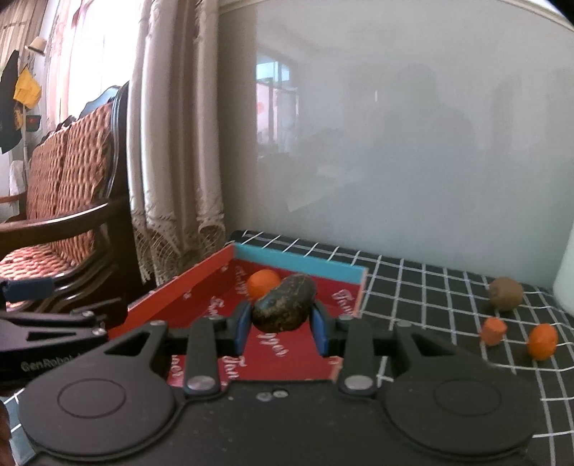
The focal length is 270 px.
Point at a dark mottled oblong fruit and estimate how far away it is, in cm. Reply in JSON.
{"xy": [284, 303], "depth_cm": 12.6}
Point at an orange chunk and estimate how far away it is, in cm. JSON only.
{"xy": [494, 331], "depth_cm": 21.4}
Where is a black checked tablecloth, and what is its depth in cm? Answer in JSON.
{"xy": [431, 287], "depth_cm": 34.2}
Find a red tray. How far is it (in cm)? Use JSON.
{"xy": [201, 274], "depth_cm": 28.2}
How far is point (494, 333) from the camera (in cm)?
21.3
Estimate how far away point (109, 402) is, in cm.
4.2
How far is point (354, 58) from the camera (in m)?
0.379
